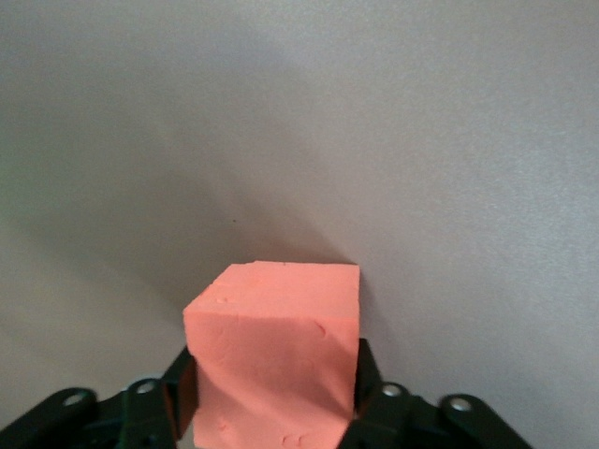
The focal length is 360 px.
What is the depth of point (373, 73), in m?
0.15
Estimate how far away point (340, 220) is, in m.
0.17
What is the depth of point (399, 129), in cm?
15.6
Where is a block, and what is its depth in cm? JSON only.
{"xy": [273, 327], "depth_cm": 12.6}
